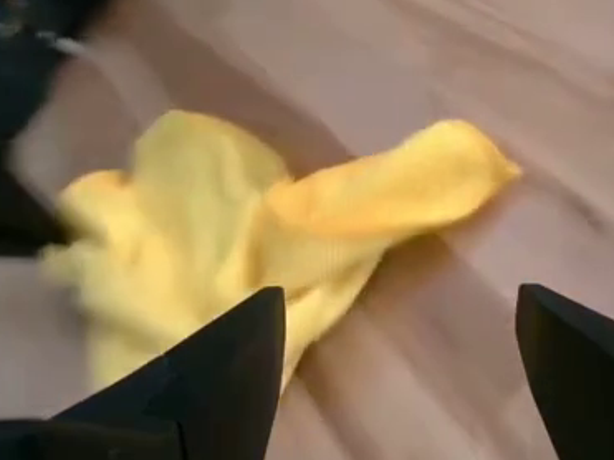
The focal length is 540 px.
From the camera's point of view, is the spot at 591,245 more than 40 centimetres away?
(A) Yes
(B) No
B
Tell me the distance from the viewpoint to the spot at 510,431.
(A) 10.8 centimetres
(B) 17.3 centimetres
B
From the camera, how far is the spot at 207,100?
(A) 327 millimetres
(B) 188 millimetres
A
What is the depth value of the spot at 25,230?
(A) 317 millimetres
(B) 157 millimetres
A
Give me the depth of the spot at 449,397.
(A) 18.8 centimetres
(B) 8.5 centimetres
A
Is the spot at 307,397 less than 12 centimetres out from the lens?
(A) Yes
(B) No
B
